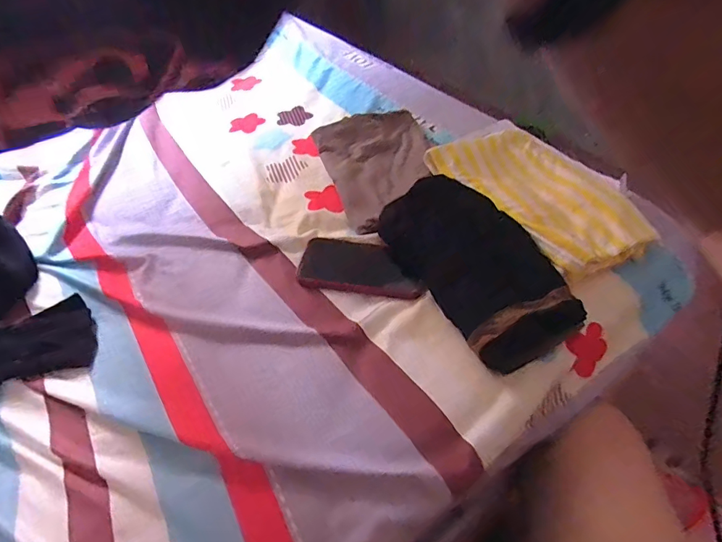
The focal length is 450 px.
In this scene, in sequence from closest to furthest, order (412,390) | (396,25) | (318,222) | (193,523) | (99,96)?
(99,96) → (193,523) → (412,390) → (318,222) → (396,25)

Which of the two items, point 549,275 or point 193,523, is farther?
point 549,275

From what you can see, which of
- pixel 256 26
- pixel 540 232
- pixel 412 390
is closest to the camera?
pixel 412 390

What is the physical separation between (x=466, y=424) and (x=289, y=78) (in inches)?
29.08

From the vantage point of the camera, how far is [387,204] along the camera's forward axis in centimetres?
61.8

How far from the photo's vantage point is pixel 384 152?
2.275ft

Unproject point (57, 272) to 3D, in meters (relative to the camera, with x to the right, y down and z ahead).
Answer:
(-0.408, 0.002, 0.603)

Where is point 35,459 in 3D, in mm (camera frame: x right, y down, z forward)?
(-324, 187, 447)

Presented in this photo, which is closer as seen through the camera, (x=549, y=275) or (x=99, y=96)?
(x=99, y=96)

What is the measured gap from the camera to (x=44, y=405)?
487mm

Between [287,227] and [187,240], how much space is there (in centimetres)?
13.8

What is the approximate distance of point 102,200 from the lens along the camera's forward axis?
0.699 metres

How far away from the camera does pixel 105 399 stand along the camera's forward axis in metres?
0.486

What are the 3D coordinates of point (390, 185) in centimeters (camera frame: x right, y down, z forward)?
(4.3, -12.4, 64.6)

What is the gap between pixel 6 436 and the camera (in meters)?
0.467

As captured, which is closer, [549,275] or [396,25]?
[549,275]

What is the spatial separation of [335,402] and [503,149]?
43.0 centimetres

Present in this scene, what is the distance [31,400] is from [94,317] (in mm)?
112

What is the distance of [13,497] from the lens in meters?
0.425

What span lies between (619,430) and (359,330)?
1.010ft

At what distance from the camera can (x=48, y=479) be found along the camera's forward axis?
0.432 meters

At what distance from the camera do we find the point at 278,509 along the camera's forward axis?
1.336 ft

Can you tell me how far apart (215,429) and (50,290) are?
1.061 ft
